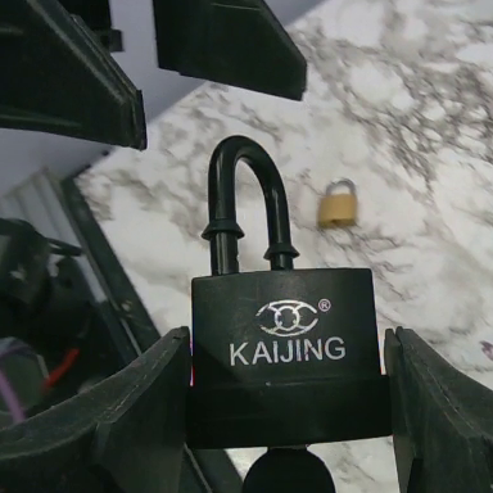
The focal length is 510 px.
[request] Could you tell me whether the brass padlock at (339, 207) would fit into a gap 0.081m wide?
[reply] yes
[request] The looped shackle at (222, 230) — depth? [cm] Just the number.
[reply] 15
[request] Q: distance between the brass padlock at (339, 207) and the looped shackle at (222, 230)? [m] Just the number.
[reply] 0.34
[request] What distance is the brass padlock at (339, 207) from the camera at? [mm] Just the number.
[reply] 482
